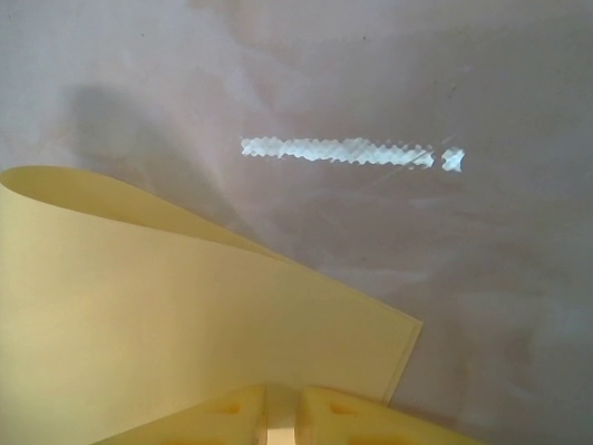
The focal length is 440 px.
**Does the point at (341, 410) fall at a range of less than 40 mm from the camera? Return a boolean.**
False

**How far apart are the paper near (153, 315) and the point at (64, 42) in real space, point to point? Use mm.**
Roughly 64 mm

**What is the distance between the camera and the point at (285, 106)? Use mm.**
Roughly 77 mm

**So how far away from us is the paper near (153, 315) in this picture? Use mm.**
Roughly 88 mm

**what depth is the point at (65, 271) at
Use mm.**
Roughly 88 mm

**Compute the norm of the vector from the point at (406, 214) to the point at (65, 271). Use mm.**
Roughly 69 mm

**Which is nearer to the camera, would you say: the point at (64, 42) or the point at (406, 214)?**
The point at (406, 214)

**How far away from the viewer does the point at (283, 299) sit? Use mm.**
Roughly 81 mm

